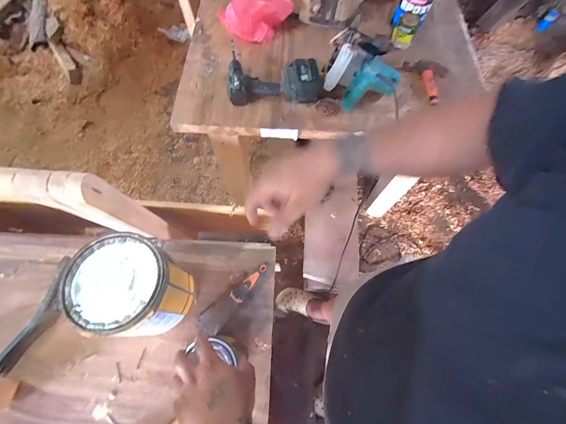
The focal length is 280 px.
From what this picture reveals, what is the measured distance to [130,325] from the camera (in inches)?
17.04

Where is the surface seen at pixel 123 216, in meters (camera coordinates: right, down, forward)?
(-0.308, 0.008, 0.547)

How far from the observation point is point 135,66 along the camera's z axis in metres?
2.016

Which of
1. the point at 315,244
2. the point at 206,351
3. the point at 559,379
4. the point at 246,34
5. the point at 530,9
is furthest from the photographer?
the point at 530,9

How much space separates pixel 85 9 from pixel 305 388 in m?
2.804

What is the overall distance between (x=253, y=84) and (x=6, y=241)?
757mm

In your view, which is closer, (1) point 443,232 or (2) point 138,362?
(2) point 138,362

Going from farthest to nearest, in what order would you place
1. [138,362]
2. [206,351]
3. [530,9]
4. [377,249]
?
[530,9]
[377,249]
[138,362]
[206,351]

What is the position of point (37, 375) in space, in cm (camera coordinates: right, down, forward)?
(-50.2, 33.3, 57.9)

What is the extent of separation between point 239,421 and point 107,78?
2.291 m

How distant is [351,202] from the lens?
50.38 inches

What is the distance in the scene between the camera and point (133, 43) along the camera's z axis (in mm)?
2172

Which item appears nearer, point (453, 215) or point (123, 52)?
point (453, 215)

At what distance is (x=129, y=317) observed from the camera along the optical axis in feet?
1.406

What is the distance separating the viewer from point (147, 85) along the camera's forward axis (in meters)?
1.993

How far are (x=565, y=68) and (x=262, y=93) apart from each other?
5.896 feet

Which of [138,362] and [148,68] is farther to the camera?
[148,68]

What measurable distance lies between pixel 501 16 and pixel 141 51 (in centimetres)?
260.8

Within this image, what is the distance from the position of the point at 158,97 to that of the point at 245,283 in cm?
182.5

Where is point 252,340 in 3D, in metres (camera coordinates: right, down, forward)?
(-0.064, 0.273, 0.604)

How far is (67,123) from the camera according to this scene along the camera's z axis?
1821 millimetres

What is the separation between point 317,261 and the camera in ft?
3.889

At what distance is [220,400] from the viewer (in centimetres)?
36.0
